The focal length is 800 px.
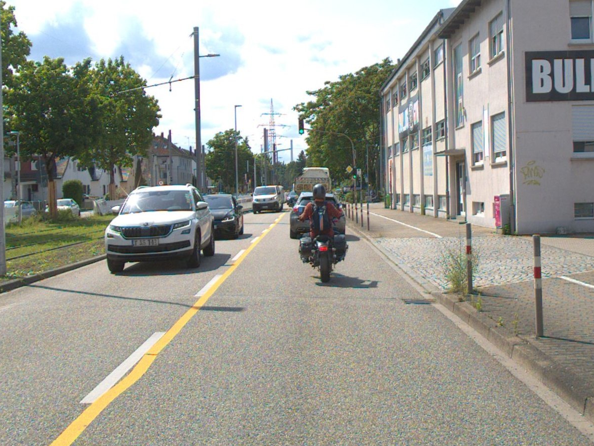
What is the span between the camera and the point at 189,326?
9.32m

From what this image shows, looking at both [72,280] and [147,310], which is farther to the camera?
[72,280]

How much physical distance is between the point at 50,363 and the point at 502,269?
9786 millimetres

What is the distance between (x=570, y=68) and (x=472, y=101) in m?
6.12

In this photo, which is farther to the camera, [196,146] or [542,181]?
[196,146]

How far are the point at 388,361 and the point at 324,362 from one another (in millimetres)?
598

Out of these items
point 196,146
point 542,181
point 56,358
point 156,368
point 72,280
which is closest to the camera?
point 156,368

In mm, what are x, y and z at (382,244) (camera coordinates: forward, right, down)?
(23081, 2462, 586)

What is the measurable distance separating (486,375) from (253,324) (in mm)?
3315

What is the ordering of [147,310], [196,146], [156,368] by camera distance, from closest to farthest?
[156,368]
[147,310]
[196,146]

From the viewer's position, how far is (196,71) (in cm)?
4372

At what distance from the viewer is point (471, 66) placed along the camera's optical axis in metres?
29.6

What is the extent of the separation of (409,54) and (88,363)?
124 ft

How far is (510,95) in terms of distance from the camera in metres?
23.6

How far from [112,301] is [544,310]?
20.0 feet

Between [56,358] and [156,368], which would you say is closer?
[156,368]

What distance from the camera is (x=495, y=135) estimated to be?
2644 centimetres

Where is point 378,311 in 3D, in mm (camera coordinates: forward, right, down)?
(10665, 1079, 1110)

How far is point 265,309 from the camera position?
10678mm

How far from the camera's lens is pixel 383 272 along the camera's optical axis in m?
15.7

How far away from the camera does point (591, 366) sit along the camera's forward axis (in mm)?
6565

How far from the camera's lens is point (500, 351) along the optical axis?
804 cm

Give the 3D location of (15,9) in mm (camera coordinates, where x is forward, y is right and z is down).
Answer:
(37095, -12963, -9387)
